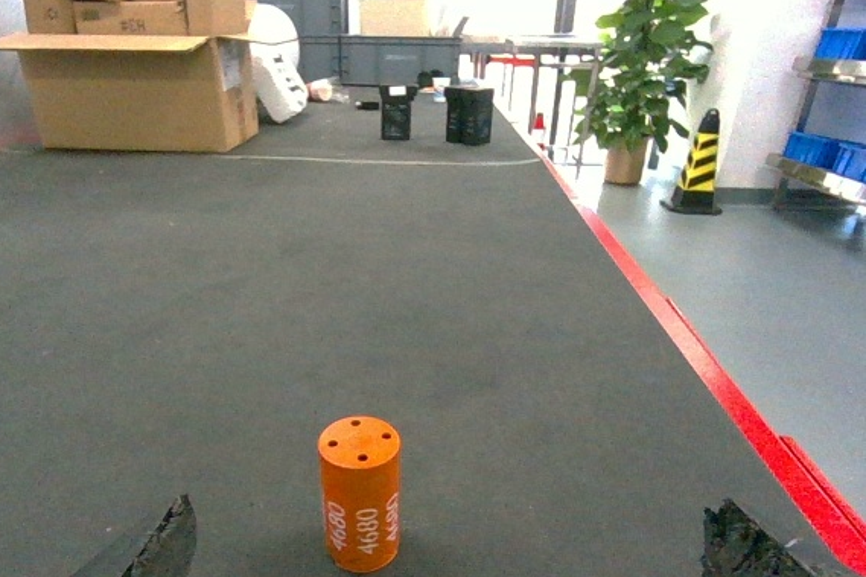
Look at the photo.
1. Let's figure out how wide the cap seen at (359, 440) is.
Approximately 4.3 centimeters
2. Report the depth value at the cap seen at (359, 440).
Approximately 32.5 centimeters
